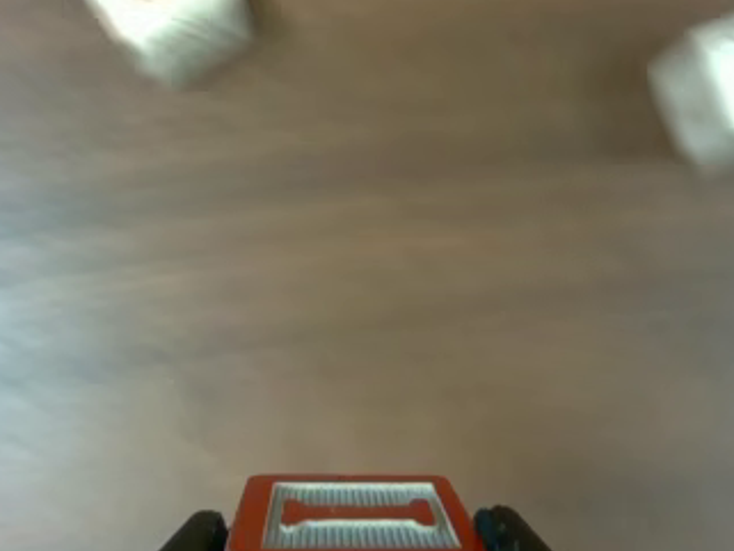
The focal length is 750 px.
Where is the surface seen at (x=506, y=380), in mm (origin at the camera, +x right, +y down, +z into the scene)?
(41, 31, 219)

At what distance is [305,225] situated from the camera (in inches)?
8.63

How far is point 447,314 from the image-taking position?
0.720 ft

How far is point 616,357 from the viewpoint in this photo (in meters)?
0.221

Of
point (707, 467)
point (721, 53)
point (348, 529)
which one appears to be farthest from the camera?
point (707, 467)

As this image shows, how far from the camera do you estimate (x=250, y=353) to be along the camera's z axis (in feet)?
0.706

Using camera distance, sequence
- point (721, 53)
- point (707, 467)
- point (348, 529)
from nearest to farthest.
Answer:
point (348, 529) < point (721, 53) < point (707, 467)

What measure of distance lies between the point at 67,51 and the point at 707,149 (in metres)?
0.191

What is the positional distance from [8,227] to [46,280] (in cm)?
1.9

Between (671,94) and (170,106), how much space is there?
0.492 feet

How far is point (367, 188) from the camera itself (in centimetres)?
22.1

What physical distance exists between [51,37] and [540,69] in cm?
14.7

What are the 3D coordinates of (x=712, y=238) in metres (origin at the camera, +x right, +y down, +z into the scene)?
(0.104, -0.011, 0.226)

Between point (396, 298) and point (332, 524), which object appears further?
point (396, 298)

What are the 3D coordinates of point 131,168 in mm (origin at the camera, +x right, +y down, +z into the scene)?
(-69, -32, 218)

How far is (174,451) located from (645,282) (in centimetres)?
14.8

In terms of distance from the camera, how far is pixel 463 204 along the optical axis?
0.729 feet

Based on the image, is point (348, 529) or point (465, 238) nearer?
point (348, 529)

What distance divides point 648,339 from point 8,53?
0.684 feet

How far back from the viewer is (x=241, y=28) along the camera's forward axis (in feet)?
0.727

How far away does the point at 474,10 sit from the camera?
8.95 inches

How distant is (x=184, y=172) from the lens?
0.218 m
